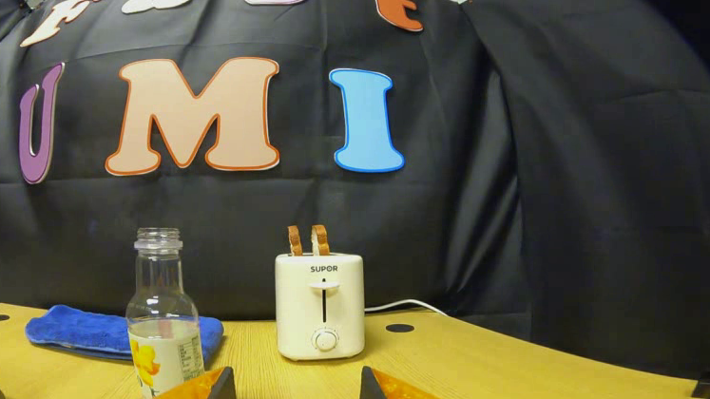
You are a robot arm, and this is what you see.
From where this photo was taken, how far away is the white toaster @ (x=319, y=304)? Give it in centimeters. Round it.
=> I'd estimate 36 centimeters.
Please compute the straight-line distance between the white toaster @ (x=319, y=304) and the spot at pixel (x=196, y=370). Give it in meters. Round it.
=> It's about 0.20 meters.
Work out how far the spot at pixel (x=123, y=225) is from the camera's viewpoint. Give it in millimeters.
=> Roughly 490 millimeters.
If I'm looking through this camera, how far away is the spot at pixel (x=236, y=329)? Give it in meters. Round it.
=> Approximately 0.50 meters.
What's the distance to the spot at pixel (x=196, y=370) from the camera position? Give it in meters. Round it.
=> Close to 0.17 meters.
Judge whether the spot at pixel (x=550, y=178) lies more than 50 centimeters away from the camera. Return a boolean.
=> True
